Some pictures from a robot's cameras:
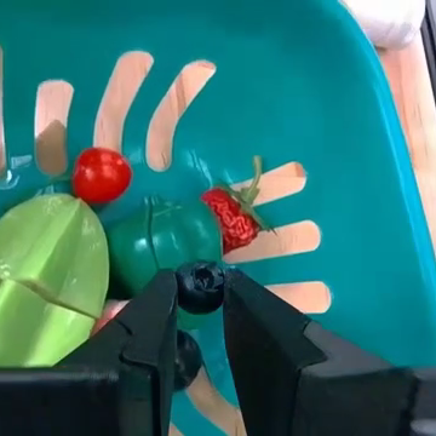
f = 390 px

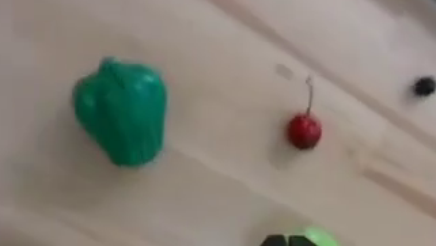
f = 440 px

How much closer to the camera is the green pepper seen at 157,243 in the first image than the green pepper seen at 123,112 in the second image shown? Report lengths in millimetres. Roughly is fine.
70 millimeters
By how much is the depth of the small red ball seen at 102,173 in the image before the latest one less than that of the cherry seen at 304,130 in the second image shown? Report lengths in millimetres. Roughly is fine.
119 millimeters
